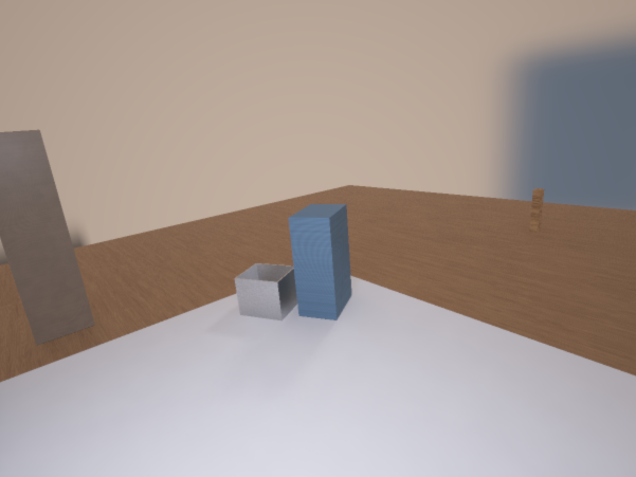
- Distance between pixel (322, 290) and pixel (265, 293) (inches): 5.3 inches
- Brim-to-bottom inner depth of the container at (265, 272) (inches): 3.7 inches
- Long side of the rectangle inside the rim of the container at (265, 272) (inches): 4.4 inches
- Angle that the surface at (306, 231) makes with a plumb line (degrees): 0 deg
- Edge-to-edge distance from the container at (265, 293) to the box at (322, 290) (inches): 1.1 inches
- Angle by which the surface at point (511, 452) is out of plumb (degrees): 90 deg
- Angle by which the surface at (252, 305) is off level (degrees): 90 deg
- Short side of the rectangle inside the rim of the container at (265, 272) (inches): 3.8 inches
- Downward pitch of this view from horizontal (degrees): 17 deg
